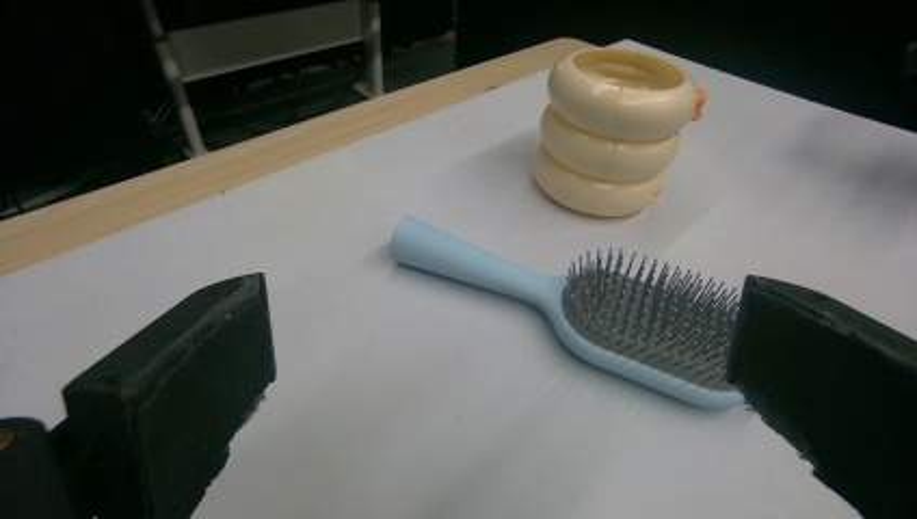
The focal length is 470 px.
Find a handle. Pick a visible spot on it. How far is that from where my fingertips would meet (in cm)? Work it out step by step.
Where the fingertips would meet: pixel (498, 290), depth ≈ 11.4 cm
Handle: pixel (429, 249), depth ≈ 29.3 cm
Forward = object depth − fingertip depth = 29.3 − 11.4 = 17.9 cm
Right of the fingertips ≈ -2.8 cm
Down from the fingertips ≈ -1.4 cm
Distance = √(forward² + right² + down²) = √(17.9² + (-2.8)² + (-1.4)²) = 18.2 cm
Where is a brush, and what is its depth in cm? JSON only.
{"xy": [641, 316], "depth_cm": 25.2}
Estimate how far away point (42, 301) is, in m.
0.27
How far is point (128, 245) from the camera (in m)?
0.30
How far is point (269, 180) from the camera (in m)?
0.37
